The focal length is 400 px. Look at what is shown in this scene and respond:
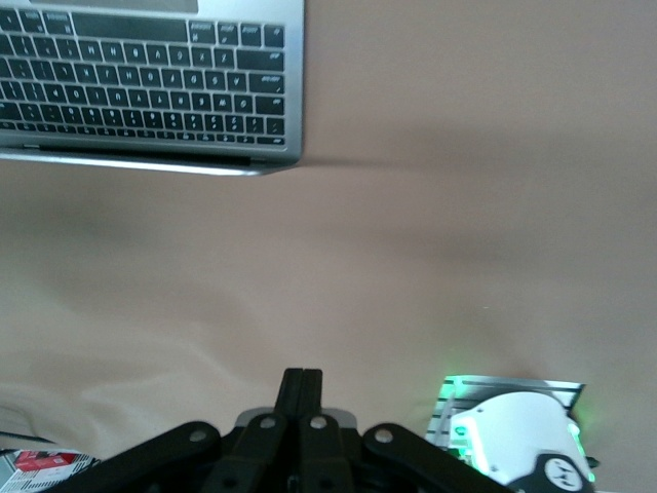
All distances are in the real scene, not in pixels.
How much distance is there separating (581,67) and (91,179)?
0.47m

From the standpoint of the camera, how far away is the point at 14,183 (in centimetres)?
41.0

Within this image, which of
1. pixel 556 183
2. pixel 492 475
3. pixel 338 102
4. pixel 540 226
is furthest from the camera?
pixel 492 475

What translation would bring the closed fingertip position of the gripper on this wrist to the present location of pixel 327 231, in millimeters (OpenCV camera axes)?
(7, -78, 267)

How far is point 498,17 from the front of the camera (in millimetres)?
323

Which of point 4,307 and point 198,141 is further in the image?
point 4,307

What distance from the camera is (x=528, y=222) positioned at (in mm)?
419

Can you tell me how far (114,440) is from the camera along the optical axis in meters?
0.65

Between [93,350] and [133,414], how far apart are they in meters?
0.14

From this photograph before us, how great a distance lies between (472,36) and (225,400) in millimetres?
547

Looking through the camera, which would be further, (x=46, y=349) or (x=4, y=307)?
(x=46, y=349)

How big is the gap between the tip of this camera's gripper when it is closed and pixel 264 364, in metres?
0.40

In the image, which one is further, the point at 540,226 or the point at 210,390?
the point at 210,390

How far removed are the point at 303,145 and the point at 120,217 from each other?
21.6 cm

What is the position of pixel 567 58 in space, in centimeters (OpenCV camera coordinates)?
(20.2, -16.3, 33.6)

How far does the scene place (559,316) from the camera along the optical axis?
48.5 cm

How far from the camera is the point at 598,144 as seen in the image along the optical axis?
37.4 centimetres

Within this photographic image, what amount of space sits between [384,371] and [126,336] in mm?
347

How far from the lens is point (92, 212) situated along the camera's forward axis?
42.5 centimetres

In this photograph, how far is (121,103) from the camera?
1.170ft

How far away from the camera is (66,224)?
1.423 ft

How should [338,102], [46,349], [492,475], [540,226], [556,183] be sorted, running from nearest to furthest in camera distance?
1. [338,102]
2. [556,183]
3. [540,226]
4. [492,475]
5. [46,349]

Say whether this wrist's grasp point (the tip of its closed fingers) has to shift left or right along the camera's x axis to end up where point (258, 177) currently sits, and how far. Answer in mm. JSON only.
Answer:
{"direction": "left", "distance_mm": 63}

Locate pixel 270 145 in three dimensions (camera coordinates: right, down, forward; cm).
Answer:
(-5.7, -9.7, 37.5)

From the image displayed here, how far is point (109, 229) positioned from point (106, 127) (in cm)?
11.9

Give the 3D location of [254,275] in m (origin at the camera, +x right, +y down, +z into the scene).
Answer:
(-0.090, 0.032, 0.464)

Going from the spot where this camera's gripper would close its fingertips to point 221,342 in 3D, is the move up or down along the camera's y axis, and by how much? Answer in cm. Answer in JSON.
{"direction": "down", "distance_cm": 6.4}
